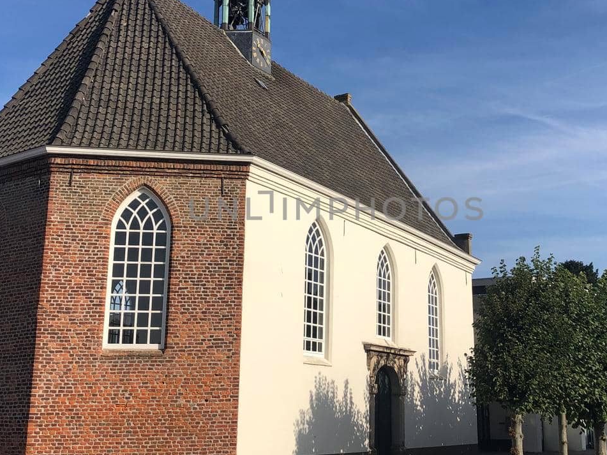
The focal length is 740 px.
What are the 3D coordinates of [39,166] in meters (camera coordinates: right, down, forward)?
(-6.02, -1.39, 17.12)

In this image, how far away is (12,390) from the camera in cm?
1604

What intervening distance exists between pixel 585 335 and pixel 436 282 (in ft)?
29.5

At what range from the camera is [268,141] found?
65.0 feet

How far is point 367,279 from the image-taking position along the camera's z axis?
22.1 metres

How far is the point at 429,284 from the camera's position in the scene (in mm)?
26206

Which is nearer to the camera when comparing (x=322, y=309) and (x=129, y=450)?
(x=129, y=450)

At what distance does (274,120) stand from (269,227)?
5015 millimetres

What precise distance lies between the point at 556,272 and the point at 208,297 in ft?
29.0

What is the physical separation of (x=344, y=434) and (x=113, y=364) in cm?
699

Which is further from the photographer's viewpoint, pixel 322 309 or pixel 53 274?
pixel 322 309

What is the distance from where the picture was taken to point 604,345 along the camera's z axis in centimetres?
1823

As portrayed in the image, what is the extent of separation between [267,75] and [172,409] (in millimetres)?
12915

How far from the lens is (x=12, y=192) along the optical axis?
17.6m

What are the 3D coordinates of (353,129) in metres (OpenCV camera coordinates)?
(1.98, -3.91, 29.26)

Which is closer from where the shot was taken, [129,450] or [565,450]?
[129,450]

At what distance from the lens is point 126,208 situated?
1714 cm

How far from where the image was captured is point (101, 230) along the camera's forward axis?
54.9 ft

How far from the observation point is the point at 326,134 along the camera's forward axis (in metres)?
25.4

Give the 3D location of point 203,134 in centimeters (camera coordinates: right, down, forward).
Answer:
(-238, -222, 1765)

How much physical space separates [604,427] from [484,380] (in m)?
9.95
